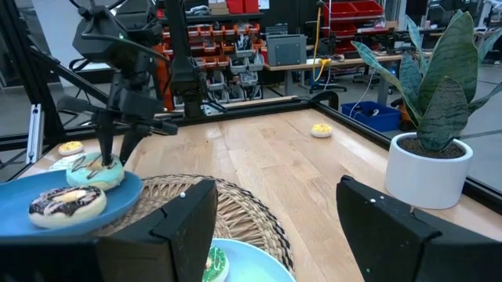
1. After turning this image 90 degrees to the right, is the light blue plate at column 20, row 191 in the bottom or top half?
Options: bottom | top
top
2. To back away from the donut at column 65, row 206, should the gripper move toward the left or right side of the image?
Options: right | left
right
